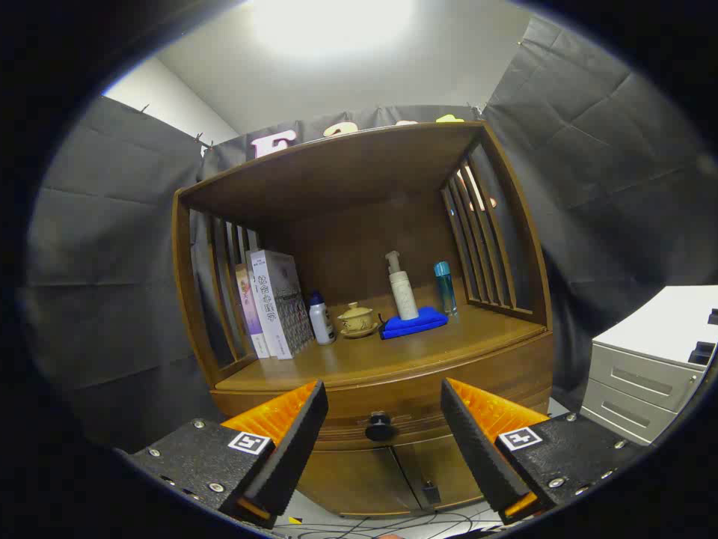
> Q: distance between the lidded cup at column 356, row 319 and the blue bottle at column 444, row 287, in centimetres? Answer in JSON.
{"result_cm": 21.8}
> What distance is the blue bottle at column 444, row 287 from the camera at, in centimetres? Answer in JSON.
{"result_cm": 53.7}
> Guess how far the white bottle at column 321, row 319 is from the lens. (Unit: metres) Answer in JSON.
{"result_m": 0.508}
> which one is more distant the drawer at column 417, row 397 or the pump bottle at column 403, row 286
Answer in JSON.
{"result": "pump bottle"}
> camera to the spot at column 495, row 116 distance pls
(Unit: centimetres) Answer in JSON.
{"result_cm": 110.1}
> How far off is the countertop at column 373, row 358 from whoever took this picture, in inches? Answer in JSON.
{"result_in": 14.4}
